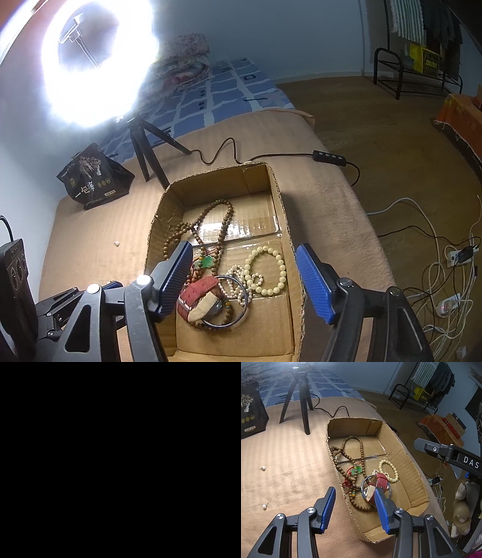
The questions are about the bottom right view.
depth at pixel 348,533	17 cm
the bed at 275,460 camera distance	19 cm
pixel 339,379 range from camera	71 cm
